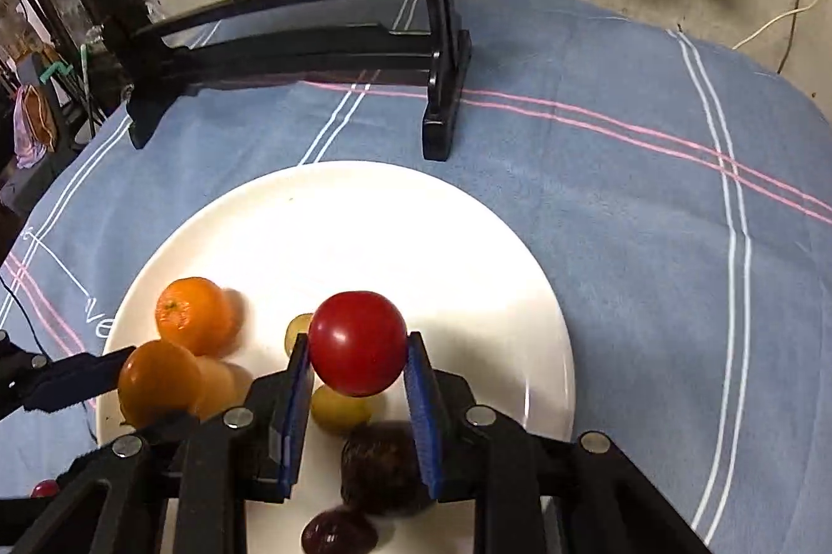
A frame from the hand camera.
Q1. Sliding the orange fruit seen at x=163, y=379 toward the red tomato seen at x=357, y=336? Push it right or left, as the camera sees it? Answer in JSON.
A1. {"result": "right"}

Q2. To set a cup down as far from the orange fruit seen at x=163, y=379 as possible, which side of the image should it go on, right or left? Answer in JSON.
A2. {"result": "right"}

